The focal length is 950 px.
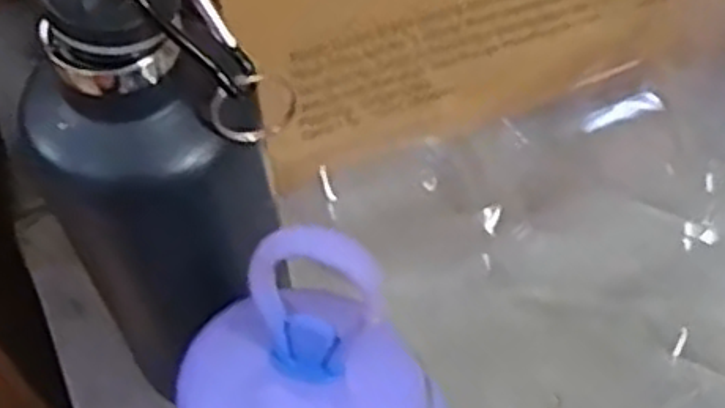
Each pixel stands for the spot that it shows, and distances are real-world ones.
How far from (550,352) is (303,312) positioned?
21.9cm

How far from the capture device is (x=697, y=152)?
45.1cm

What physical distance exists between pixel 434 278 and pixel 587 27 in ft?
0.445

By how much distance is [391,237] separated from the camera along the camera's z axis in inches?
17.44

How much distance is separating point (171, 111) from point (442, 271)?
0.625ft

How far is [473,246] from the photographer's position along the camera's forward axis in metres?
0.429

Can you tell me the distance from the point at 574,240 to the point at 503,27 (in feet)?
0.333

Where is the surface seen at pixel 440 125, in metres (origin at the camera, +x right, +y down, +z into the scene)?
(0.037, -0.037, 0.454)

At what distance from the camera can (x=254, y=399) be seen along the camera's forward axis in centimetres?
22.0

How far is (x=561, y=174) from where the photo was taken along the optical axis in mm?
447

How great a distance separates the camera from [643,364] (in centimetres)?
40.1

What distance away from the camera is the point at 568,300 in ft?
1.378

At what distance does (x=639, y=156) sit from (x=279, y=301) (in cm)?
28.4

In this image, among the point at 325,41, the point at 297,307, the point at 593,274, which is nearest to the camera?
the point at 297,307

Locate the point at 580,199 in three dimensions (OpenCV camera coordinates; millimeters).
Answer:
(102, -2, 442)

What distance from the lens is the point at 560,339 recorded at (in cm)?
41.1

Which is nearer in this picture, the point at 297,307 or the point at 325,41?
the point at 297,307

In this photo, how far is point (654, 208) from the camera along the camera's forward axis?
440mm

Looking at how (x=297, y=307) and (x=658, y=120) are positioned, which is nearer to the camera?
(x=297, y=307)

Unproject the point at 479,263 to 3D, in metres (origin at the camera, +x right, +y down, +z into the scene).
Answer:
(0.053, 0.027, 0.425)

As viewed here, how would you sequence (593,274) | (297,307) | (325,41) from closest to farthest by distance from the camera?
(297,307)
(325,41)
(593,274)

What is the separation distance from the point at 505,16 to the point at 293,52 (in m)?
0.097
